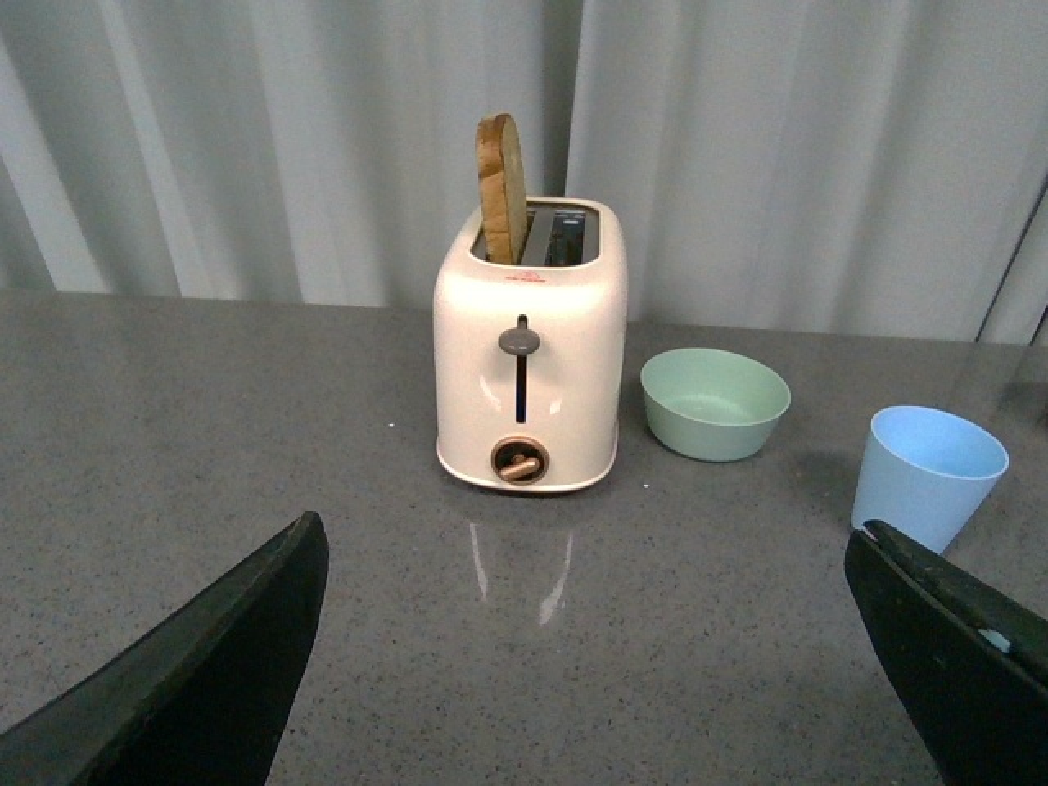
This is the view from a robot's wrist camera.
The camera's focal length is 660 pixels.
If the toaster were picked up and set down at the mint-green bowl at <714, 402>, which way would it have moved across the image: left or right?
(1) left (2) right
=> 2
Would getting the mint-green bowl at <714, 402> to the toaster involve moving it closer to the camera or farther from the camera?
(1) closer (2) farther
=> 1
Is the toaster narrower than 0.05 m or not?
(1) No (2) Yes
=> 1
